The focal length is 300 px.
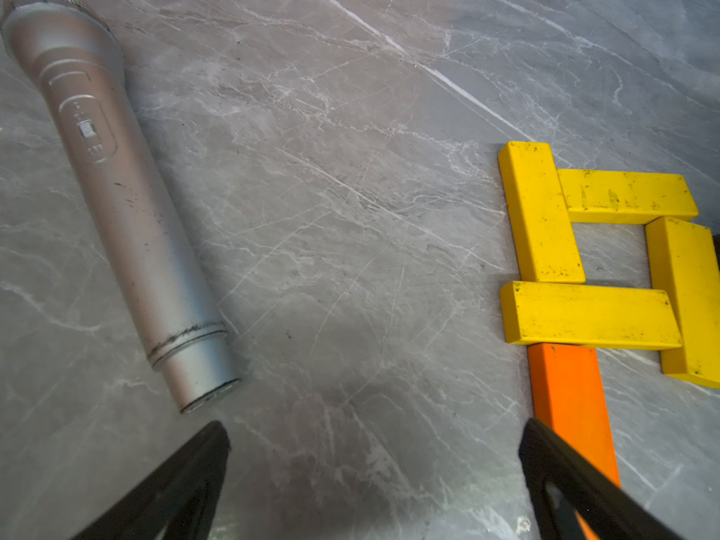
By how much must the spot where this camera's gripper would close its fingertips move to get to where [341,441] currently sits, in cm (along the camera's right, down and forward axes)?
(-1.4, 2.6, 4.8)

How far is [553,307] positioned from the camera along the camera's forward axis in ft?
0.51

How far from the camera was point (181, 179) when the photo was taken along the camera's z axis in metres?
0.18

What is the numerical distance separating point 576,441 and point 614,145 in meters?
0.20

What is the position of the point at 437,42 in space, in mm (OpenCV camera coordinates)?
(64, -174, 240)

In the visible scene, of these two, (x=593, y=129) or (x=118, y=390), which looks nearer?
(x=118, y=390)

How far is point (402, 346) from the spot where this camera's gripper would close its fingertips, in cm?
6.6

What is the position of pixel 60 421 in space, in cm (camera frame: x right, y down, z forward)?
(-13.1, 6.2, 14.2)

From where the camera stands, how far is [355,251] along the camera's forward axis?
6.91 inches

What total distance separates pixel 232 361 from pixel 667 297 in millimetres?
229

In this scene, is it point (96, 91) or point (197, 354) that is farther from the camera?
point (96, 91)

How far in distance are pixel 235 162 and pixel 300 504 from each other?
175 millimetres

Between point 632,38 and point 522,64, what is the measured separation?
12.3 cm

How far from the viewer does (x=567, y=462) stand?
74mm

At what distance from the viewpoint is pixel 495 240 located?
0.598 feet

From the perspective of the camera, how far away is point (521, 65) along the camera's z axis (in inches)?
9.32

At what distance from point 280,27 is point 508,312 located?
254mm

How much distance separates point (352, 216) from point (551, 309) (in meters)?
0.12

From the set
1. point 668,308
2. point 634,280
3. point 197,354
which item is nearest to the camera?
point 197,354

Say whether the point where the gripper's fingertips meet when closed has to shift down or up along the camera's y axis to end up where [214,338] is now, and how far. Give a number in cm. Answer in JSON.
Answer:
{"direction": "up", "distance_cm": 2.1}

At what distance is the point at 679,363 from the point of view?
0.501 feet

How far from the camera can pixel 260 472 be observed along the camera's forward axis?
0.454ft

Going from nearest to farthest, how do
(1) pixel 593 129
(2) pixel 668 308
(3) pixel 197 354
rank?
(3) pixel 197 354, (2) pixel 668 308, (1) pixel 593 129

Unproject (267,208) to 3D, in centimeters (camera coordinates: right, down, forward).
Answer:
(-5.4, -3.4, 18.2)

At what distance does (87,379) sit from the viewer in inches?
5.83

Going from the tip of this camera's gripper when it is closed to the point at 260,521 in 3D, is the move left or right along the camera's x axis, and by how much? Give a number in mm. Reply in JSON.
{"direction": "left", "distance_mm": 47}

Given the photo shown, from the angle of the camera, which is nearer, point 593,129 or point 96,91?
point 96,91
